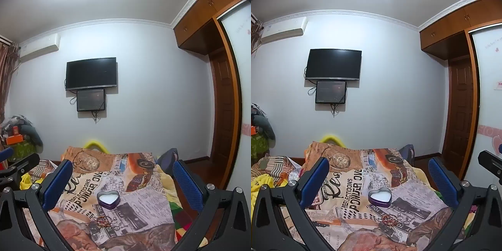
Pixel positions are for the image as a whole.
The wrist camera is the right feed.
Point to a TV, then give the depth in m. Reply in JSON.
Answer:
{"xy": [334, 64], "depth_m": 1.328}

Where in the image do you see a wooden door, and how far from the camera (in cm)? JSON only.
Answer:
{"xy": [461, 115], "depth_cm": 170.3}

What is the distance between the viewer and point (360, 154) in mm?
1019

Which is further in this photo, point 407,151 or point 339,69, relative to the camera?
point 407,151

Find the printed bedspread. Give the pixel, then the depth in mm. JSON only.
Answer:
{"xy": [347, 185], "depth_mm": 499}

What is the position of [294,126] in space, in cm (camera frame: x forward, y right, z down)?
(135.9, -113.1, 1.2)

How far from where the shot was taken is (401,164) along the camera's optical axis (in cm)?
86.4

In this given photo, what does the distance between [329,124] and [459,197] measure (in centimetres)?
161.8

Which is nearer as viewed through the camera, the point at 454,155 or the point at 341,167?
the point at 341,167

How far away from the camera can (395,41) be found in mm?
1573

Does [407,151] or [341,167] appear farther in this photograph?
[407,151]

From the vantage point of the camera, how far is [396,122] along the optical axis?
1.810 meters

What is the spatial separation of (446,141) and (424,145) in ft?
1.636

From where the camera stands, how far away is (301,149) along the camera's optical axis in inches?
56.44

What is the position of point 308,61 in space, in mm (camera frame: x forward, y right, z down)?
(1203, -900, -841)

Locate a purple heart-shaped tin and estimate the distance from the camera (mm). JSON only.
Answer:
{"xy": [379, 197], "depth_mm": 437}

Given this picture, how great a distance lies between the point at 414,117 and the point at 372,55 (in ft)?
3.902

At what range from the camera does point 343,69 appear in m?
1.380

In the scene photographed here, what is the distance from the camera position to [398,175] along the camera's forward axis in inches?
25.38

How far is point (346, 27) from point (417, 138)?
7.194 feet

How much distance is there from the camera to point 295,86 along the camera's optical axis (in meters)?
1.274
